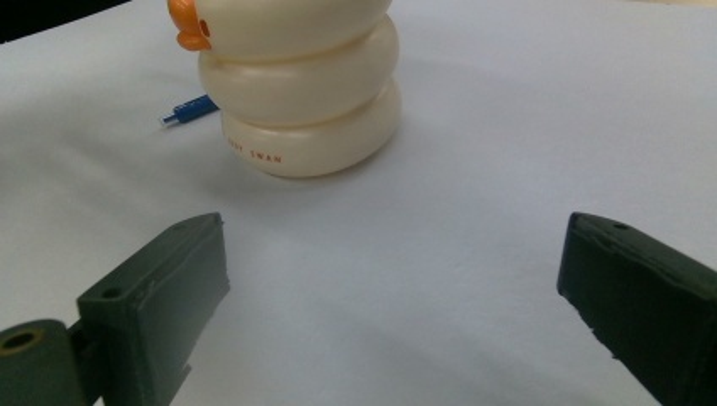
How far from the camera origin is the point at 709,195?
160mm

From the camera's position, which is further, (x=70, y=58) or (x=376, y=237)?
(x=70, y=58)

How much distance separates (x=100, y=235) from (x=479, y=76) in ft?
0.809

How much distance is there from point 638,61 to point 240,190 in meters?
0.268

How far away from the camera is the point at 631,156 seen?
0.182m

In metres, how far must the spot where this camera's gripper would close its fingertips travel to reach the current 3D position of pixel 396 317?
0.044

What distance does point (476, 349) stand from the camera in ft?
0.411

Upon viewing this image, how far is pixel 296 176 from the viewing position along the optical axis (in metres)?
0.198

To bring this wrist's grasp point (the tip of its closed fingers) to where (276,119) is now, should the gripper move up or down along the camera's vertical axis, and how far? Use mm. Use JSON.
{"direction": "up", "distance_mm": 44}

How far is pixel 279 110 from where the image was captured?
0.527 ft

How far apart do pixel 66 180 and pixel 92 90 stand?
129mm

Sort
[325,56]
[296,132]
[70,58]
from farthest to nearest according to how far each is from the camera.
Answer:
[70,58]
[296,132]
[325,56]

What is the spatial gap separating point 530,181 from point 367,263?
9.0cm

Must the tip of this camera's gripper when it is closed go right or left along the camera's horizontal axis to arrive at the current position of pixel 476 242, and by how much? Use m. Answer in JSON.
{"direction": "right", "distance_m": 0.041}

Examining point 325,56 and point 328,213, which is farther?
point 328,213

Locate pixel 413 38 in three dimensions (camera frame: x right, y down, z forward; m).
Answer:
(0.047, -0.139, 0.309)

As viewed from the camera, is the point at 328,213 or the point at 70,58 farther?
the point at 70,58

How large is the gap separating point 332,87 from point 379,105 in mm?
35

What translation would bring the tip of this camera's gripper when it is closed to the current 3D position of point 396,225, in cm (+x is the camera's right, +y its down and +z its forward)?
(0.9, 0.4, 5.5)

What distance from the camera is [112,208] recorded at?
0.649 feet

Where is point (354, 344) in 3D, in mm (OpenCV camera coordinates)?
(-1, 51, 131)

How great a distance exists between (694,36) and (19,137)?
1.593 ft

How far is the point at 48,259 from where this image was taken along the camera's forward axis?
0.581 feet

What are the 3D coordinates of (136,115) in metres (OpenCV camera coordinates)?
(-0.163, -0.064, 0.269)

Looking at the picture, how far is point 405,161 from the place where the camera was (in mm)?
198

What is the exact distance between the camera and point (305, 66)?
0.151m

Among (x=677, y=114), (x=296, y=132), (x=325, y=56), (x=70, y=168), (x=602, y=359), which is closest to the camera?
(x=602, y=359)
